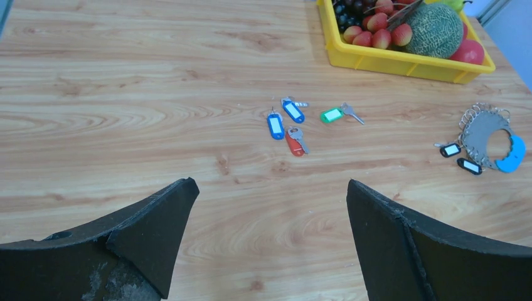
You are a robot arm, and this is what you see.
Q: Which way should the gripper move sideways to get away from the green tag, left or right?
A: Left.
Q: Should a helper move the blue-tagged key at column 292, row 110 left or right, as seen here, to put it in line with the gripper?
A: Left.
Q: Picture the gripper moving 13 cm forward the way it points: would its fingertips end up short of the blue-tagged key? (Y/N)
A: Y.
